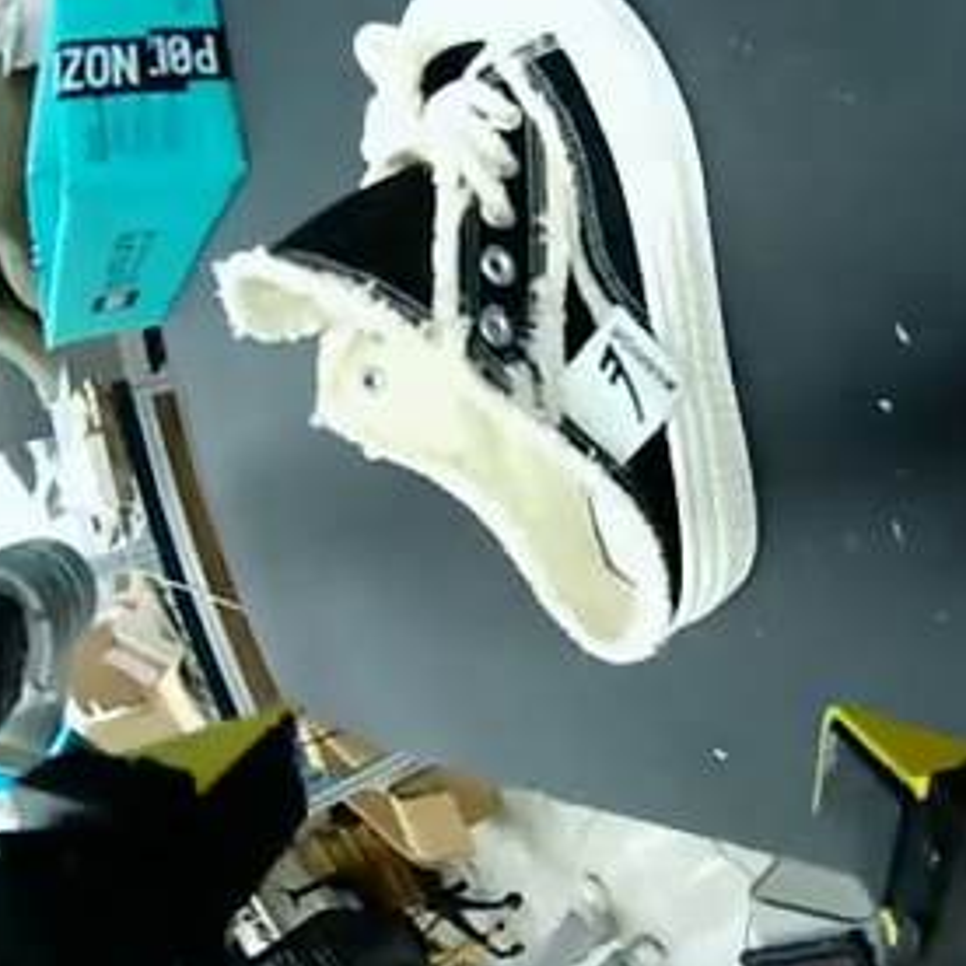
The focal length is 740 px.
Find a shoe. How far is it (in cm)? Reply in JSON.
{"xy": [526, 400], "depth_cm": 19.5}
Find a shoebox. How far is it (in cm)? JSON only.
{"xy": [127, 141], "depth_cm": 43.5}
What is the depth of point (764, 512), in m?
0.25
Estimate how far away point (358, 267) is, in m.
0.18
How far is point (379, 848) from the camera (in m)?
2.34
